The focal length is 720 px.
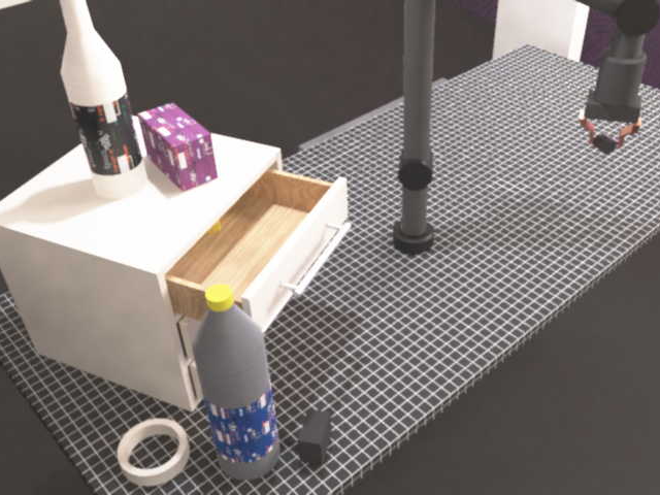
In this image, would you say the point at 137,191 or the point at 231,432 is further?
the point at 137,191

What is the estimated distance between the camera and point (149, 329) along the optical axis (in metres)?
1.012

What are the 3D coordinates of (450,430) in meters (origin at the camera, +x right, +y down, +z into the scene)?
(0.356, 0.543, 2.129)

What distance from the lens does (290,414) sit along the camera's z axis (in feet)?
3.563

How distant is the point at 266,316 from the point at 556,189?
0.816 metres

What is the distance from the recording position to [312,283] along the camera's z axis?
1.314m

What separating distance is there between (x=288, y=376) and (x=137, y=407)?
0.764 ft

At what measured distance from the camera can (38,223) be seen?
1021 millimetres

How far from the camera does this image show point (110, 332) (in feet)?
3.486

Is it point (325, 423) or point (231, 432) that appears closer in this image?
point (231, 432)

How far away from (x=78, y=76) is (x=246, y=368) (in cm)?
43.5

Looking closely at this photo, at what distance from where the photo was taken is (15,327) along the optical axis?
4.130 feet

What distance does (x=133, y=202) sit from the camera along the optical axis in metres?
1.051

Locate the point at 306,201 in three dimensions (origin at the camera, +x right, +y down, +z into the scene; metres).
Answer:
(-0.037, -0.073, 1.153)

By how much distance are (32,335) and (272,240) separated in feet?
1.399

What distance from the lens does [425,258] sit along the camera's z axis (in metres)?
1.354

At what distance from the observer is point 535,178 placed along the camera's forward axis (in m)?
1.544

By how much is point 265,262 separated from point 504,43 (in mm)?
1460

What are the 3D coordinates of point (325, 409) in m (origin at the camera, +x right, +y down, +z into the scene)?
(-0.007, 0.245, 1.089)

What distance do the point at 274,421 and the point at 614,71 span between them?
0.727m
